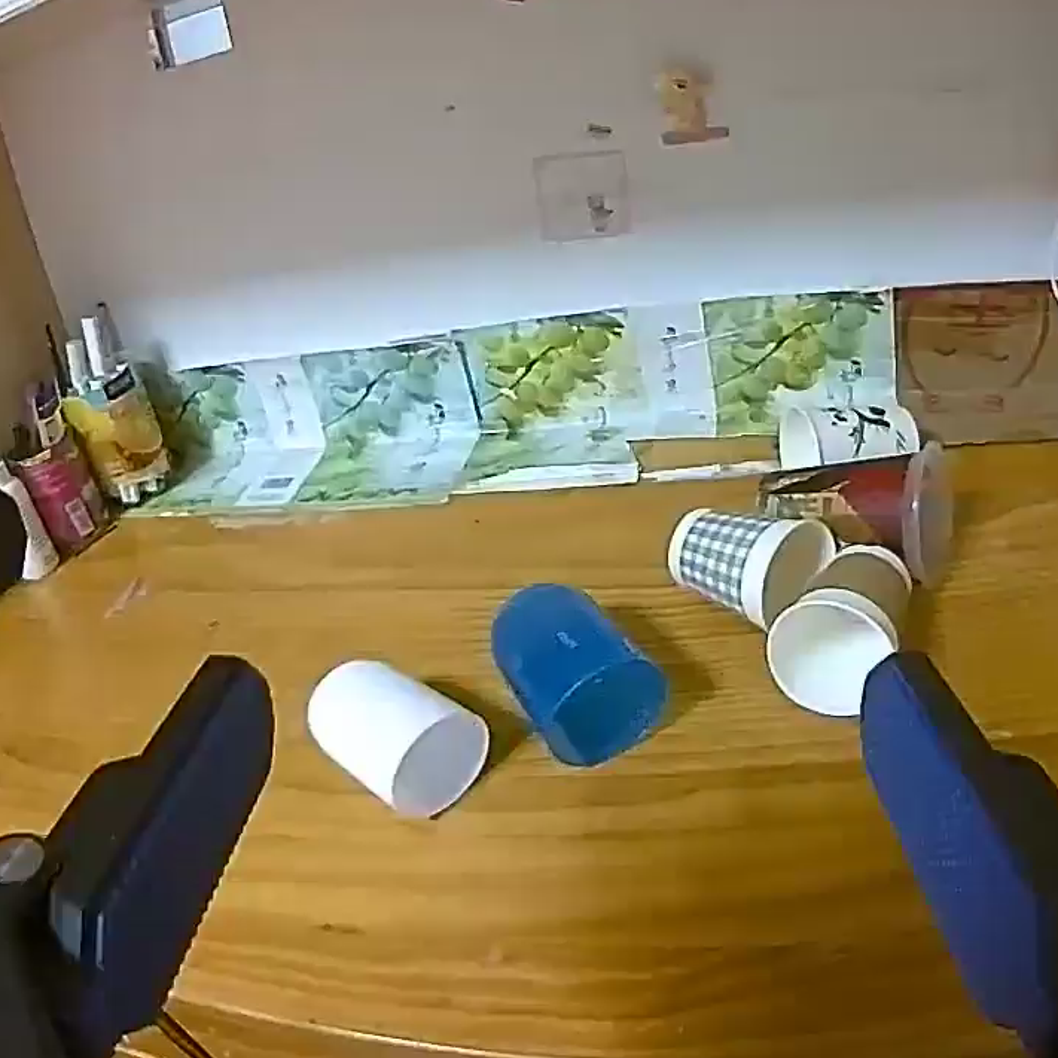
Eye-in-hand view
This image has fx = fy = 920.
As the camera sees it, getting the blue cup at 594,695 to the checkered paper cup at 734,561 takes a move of 81 mm to the right, 59 mm up and 64 mm forward.
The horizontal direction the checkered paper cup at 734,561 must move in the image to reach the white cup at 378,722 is left.
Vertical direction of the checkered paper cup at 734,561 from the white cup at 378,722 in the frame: up
